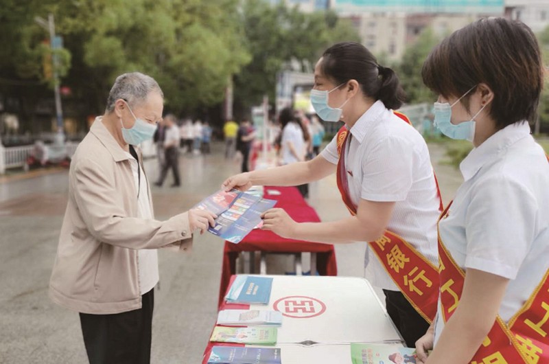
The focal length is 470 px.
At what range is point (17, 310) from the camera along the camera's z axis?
394cm

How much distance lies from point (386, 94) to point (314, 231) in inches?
24.1

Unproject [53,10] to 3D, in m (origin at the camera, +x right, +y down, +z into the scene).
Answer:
(-4.57, -3.55, 9.68)

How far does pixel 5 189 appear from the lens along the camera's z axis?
10078mm

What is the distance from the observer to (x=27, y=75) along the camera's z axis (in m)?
13.2

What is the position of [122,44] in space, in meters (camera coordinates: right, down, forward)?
(-5.15, -4.64, 15.82)

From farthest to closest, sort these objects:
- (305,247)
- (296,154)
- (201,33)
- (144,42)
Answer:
(201,33) > (144,42) > (296,154) > (305,247)

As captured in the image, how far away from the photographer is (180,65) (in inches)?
768

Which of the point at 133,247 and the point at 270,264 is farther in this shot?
the point at 270,264

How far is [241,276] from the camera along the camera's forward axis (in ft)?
7.27

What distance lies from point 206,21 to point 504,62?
2279 cm

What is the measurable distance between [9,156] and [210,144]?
711 inches

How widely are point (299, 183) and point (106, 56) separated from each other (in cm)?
1364

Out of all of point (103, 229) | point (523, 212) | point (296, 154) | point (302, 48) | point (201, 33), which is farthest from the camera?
point (302, 48)

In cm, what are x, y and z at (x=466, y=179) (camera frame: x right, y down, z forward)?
(45, -1, 109)

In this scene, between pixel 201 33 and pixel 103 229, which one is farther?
pixel 201 33

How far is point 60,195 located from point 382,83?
9.01 metres

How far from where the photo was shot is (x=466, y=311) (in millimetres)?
1015

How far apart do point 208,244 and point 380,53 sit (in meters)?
32.7

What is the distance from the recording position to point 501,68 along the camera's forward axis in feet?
3.37

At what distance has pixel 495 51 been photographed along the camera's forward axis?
103 centimetres

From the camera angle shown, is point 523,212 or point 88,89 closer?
point 523,212

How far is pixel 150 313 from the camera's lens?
2262 millimetres
